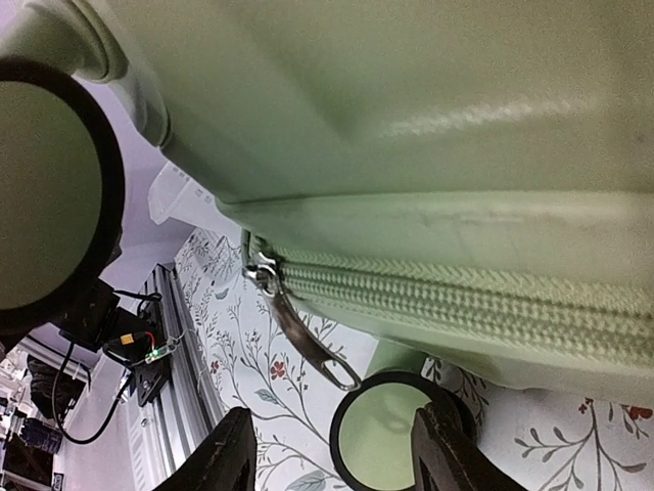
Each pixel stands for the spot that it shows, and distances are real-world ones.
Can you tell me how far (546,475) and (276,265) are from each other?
143 millimetres

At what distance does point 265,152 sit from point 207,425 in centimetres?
28.7

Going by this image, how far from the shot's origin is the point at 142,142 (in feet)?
1.760

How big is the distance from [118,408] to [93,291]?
0.625 feet

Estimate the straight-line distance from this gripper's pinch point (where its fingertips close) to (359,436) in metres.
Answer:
0.043

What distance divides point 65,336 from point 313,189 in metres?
0.423

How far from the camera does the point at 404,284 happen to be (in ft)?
0.213

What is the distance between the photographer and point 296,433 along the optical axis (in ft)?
0.679

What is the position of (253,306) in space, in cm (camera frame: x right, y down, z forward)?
(-7.1, 5.9, 32.0)

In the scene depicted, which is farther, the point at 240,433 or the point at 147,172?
the point at 147,172

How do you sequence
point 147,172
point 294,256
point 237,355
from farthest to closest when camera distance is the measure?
1. point 147,172
2. point 237,355
3. point 294,256

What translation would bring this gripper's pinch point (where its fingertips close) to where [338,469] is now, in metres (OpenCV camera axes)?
(0.003, 0.040, 0.029)

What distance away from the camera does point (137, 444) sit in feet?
1.059

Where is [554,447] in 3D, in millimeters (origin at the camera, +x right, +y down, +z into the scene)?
(98, 89, 112)

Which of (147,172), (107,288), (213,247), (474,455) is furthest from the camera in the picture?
(147,172)

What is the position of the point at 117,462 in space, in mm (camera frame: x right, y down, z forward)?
(-275, 284, 332)

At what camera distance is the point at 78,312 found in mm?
336

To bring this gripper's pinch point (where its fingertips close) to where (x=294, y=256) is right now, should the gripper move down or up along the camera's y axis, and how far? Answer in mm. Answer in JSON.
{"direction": "up", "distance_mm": 49}

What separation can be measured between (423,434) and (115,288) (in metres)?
0.677

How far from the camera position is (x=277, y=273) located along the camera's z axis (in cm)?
9.5

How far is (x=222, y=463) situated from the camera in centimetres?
6.6

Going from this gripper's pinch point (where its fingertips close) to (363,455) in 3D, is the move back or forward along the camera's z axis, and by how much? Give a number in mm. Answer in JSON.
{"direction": "forward", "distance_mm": 27}

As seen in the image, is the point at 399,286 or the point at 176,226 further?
the point at 176,226

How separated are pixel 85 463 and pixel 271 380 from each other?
46.6 cm

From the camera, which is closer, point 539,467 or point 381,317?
point 381,317

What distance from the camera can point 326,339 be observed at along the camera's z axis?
23.9 cm

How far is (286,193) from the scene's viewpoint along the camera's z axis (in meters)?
0.075
